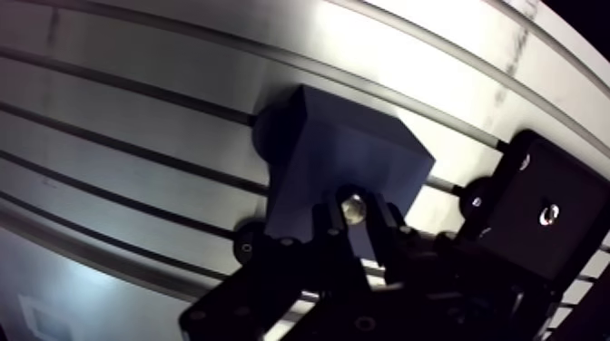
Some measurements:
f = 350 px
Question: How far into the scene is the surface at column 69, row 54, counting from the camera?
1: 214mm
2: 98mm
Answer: 1: 214mm

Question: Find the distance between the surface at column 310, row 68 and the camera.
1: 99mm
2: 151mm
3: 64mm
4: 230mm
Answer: 4: 230mm

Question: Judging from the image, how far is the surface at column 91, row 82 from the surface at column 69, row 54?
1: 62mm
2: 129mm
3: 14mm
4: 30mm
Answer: 4: 30mm

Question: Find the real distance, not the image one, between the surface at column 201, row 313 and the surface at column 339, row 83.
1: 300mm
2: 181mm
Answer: 2: 181mm

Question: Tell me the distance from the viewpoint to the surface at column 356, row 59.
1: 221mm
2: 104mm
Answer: 1: 221mm

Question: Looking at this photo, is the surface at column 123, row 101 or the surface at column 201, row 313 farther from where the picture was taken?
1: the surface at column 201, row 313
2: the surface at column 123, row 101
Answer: 2: the surface at column 123, row 101

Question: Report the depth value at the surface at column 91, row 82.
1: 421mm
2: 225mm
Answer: 2: 225mm

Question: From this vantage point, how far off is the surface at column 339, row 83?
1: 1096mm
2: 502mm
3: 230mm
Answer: 3: 230mm

